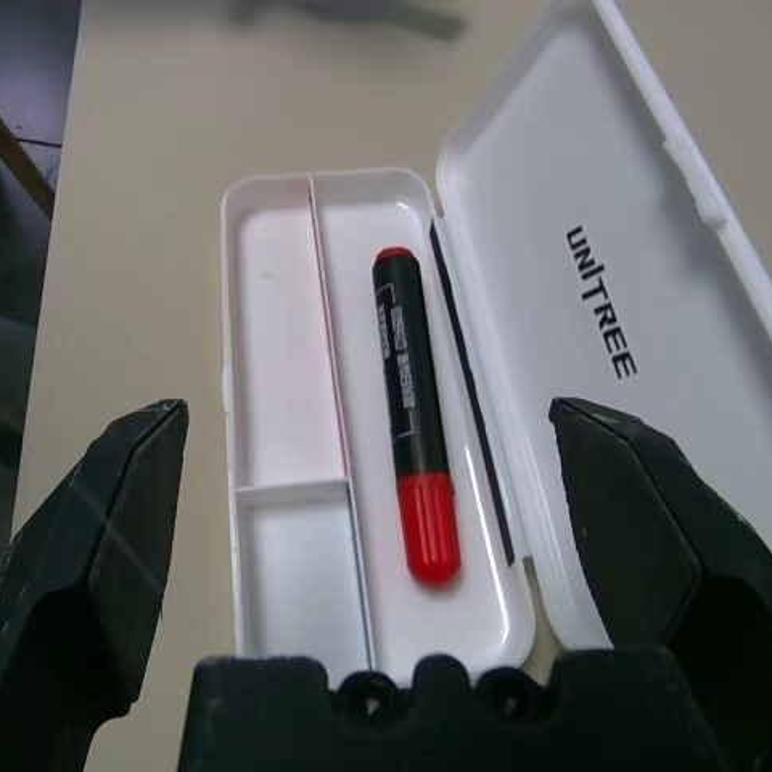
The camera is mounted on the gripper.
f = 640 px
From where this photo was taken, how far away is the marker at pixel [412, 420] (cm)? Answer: Depth: 20.9 centimetres.
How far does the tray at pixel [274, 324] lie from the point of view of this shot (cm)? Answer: 24.2 centimetres or so.
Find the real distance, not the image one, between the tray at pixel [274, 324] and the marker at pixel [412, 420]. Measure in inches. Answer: Just about 2.7 inches.
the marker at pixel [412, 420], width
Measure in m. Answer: Probably around 0.016 metres.
